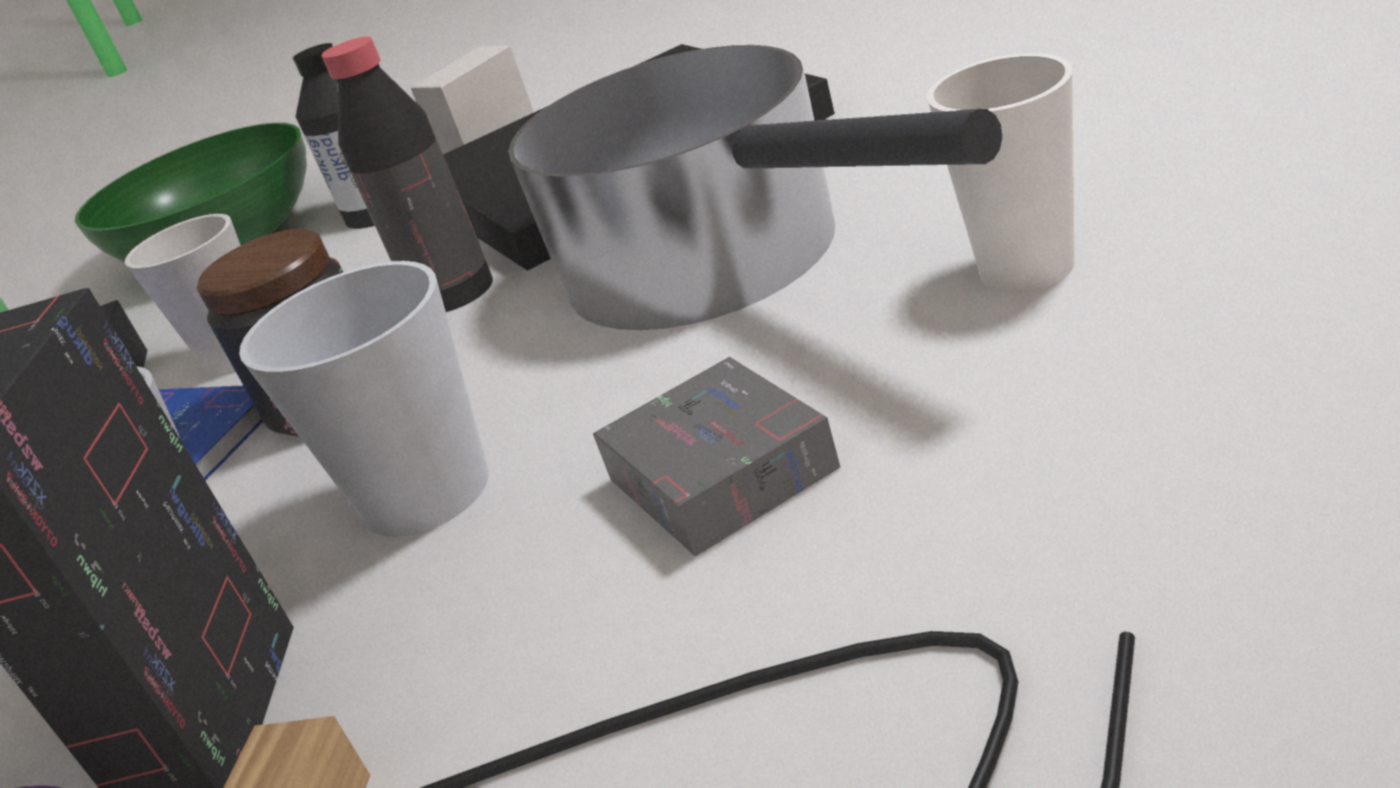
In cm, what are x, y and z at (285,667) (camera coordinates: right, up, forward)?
(-17.4, -11.5, 52.7)

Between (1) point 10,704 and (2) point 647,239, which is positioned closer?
(1) point 10,704

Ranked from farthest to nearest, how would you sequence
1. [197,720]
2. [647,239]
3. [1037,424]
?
1. [647,239]
2. [1037,424]
3. [197,720]

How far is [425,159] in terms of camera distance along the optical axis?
2.416 feet

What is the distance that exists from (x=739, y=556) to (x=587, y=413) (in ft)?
0.508

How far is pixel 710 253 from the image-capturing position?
657mm

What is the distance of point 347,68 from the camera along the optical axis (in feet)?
2.323

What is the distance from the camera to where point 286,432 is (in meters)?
0.688

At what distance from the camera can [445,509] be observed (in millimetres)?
581

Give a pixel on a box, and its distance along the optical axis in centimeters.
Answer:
(473, 96), 97.3 centimeters

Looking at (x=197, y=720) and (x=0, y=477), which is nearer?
(x=0, y=477)

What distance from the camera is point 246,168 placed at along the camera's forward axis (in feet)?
3.435

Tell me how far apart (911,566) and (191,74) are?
4.595 feet

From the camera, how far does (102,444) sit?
1.446 feet

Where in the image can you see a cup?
[1025,171]

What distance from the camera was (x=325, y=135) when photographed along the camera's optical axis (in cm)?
90.3

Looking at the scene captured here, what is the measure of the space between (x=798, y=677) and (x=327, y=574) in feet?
0.804

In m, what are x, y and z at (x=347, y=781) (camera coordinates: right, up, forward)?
(-0.125, -0.137, 0.444)

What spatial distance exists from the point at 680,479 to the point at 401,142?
1.057ft
